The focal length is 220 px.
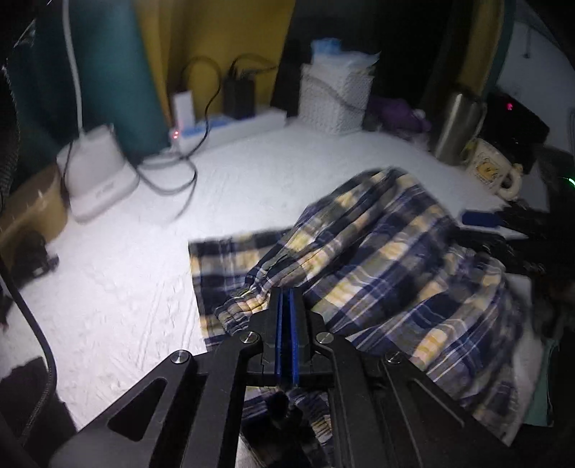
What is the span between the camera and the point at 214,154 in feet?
0.903

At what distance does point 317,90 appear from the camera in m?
0.301

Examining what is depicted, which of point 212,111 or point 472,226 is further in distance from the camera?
point 212,111

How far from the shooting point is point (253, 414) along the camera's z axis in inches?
3.72

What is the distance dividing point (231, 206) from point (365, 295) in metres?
0.153

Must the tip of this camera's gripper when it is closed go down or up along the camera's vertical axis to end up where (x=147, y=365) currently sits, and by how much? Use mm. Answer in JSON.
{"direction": "down", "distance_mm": 49}

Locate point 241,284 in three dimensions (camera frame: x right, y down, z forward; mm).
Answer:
(-30, 32, 148)

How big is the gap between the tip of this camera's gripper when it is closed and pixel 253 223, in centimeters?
8.9

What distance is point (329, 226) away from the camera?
0.139m

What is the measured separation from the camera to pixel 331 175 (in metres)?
0.264

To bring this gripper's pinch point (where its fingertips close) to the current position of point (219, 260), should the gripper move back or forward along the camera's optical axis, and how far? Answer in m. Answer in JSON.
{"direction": "forward", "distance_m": 0.021}

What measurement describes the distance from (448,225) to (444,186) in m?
0.167

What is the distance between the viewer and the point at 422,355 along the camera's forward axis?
0.095 meters

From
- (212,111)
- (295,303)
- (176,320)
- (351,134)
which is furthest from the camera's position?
(351,134)

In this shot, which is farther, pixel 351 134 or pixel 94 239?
pixel 351 134

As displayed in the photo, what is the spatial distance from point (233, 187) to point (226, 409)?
0.710 feet

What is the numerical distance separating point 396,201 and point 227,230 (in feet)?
0.495

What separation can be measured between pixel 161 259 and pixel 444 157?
0.484m

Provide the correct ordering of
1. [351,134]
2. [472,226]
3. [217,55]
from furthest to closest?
1. [351,134]
2. [217,55]
3. [472,226]

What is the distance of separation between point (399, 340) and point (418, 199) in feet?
0.455

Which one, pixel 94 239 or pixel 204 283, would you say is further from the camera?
pixel 94 239

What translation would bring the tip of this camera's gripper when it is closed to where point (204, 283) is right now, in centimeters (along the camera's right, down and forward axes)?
(-5.3, -0.5, 0.7)

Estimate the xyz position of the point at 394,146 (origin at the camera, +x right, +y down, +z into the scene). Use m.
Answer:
(0.199, -0.168, 0.347)

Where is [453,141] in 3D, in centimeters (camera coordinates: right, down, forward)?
(32.0, -18.5, 30.0)

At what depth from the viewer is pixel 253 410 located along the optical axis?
0.315 feet

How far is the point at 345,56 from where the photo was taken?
0.785 feet

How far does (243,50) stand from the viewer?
23.7cm
